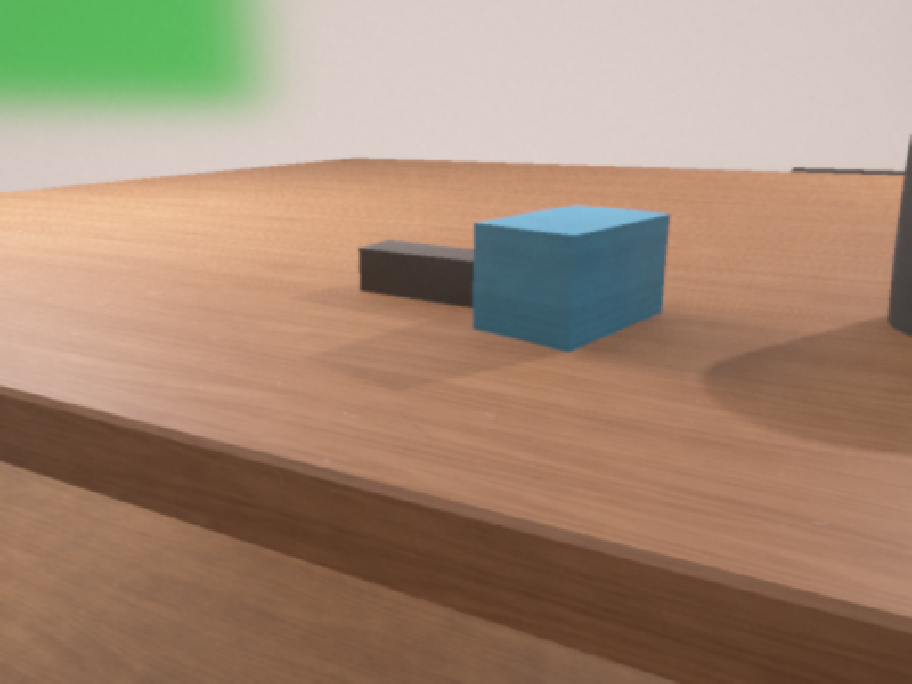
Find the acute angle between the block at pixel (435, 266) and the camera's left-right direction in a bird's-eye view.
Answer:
31°
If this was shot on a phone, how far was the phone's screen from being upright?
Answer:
18°
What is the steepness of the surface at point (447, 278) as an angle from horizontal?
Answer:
90°
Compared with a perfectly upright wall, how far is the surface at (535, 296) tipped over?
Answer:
0°
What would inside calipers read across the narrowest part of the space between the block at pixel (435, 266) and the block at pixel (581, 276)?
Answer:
16 millimetres
